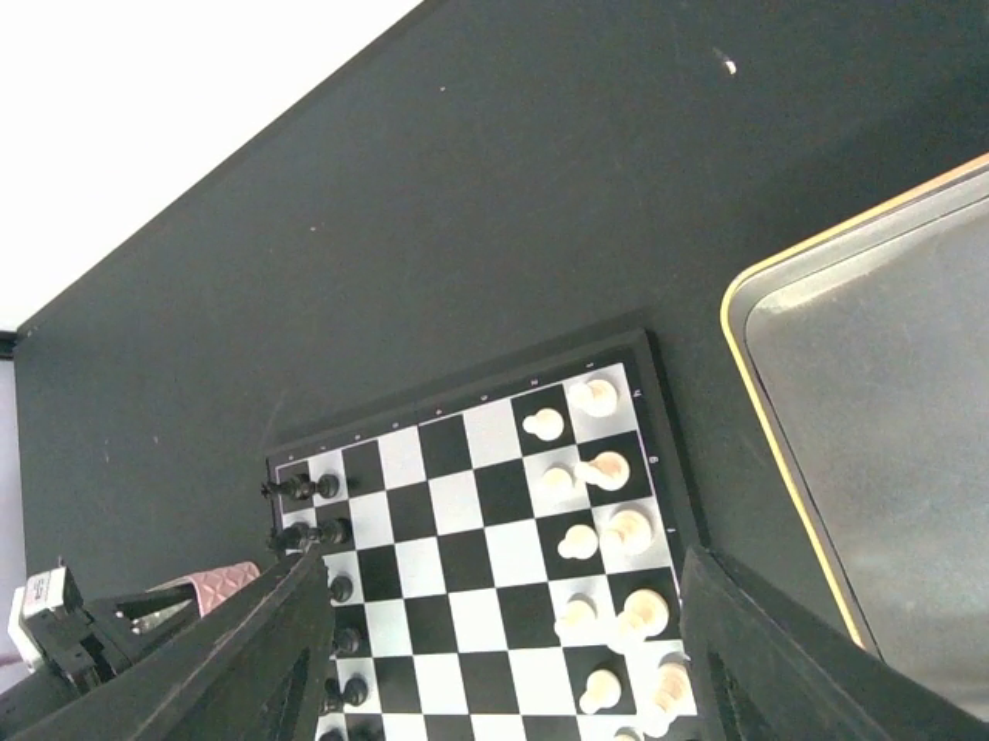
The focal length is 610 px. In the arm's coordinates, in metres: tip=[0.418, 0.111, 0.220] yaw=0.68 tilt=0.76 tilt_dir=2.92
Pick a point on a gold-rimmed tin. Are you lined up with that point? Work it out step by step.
Gold-rimmed tin: at (881, 402)
Spot straight below the gripper: (737, 490)
Offset right in the image ≈ 0.058 m
Offset up in the image ≈ 0.038 m
Image right, in the arm's axes = (cos(yaw), sin(yaw)) = (cos(0.68), sin(0.68)) = (0.778, 0.629)
Image up, in the arm's axes = (-sin(yaw), cos(yaw)) = (-0.629, 0.778)
Move = offset right * image right + offset up * image up = 0.058 * (0.778, 0.629) + 0.038 * (-0.629, 0.778) = (0.021, 0.066) m
New position = tip + move = (0.418, 0.111) + (0.021, 0.066) = (0.439, 0.177) m
Distance to move = sqrt(0.021^2 + 0.066^2) = 0.069 m
Lined up (within 0.02 m)? 0.069 >= 0.02, so no
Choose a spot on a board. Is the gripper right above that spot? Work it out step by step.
Board: at (479, 556)
Spot straight below the gripper: (737, 490)
Offset right in the image ≈ -0.130 m
Offset up in the image ≈ -0.038 m
Image right, in the arm's axes = (cos(yaw), sin(yaw)) = (cos(0.68), sin(0.68)) = (0.778, 0.629)
Image up, in the arm's axes = (-sin(yaw), cos(yaw)) = (-0.629, 0.778)
Move = offset right * image right + offset up * image up = -0.130 * (0.778, 0.629) + (-0.038) * (-0.629, 0.778) = (-0.077, -0.111) m
New position = tip + move = (0.418, 0.111) + (-0.077, -0.111) = (0.341, 0.000) m
Distance to move = sqrt((-0.077)^2 + (-0.111)^2) = 0.135 m
Lined up (within 0.02 m)? 0.135 >= 0.02, so no
